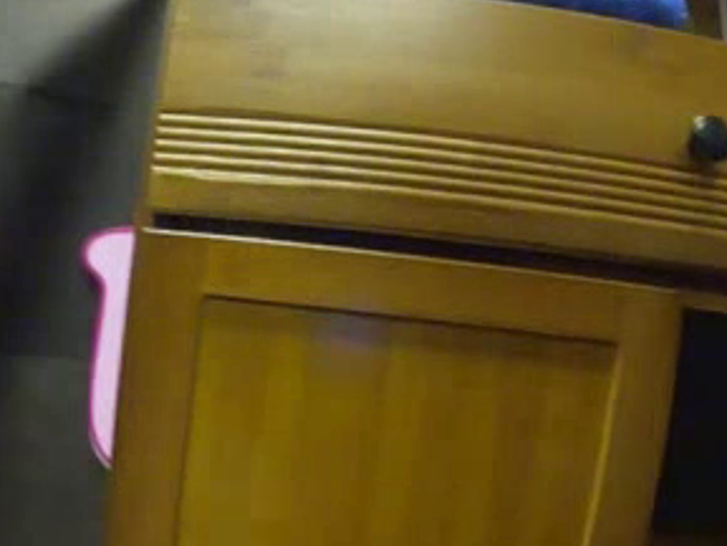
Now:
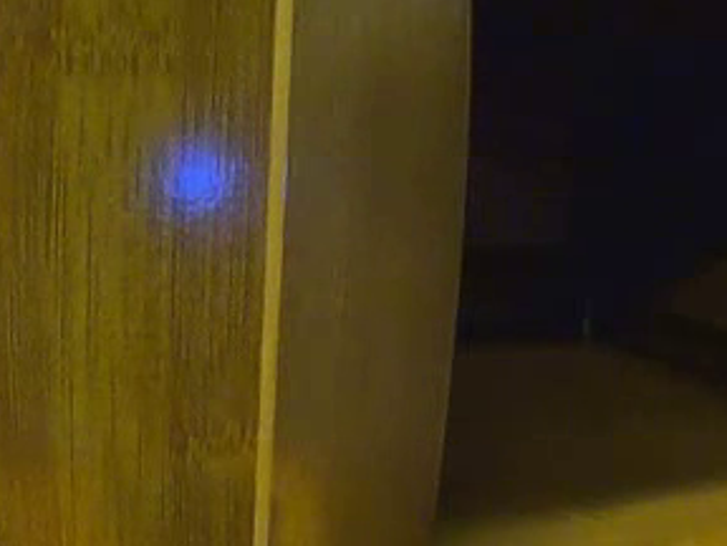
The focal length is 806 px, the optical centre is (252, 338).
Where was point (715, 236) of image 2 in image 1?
out of view
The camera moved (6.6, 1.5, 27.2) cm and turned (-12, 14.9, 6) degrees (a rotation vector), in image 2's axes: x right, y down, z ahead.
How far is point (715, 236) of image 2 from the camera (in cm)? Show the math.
In image 1: out of view, so can't triangulate
Depth by eye: about 38.2 cm
